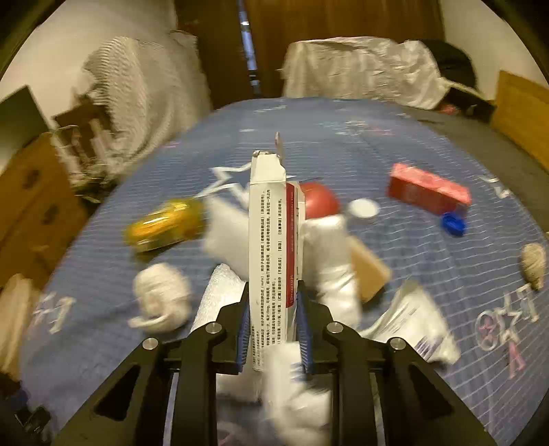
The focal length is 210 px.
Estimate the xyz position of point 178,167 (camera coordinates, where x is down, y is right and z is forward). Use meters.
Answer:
(-0.136, -0.194, 0.385)

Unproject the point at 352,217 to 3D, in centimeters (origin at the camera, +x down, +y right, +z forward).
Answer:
(-1.9, 8.9, 22.7)

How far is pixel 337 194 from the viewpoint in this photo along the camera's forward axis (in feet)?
0.864

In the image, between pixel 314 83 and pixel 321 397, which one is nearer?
pixel 321 397

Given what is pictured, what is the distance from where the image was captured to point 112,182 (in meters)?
0.815

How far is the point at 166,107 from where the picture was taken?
1098 millimetres

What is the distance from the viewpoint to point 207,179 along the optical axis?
326mm

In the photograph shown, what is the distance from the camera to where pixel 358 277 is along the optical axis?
0.134m

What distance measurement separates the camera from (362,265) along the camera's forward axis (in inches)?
5.47

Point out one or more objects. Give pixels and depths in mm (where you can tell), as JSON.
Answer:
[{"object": "white crumpled tissue ball", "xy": [160, 297], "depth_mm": 137}, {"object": "tall white-and-red printed cardboard carton", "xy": [271, 240], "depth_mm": 88}, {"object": "red rectangular box", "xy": [429, 189], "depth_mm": 208}, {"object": "blue bottle cap", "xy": [453, 224], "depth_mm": 186}, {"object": "yellow crinkled plastic wrapper", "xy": [165, 225], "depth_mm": 203}, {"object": "soft white wadding", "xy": [329, 261]}]

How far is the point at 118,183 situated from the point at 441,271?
1.217 m

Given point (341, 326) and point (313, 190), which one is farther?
point (313, 190)

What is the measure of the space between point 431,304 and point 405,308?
1.01 inches

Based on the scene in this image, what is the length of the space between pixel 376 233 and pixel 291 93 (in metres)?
1.273

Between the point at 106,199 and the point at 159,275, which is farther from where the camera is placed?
the point at 106,199

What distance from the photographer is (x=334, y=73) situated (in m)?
1.017

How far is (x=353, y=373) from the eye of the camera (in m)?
0.051

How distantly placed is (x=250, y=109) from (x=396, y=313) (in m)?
0.872
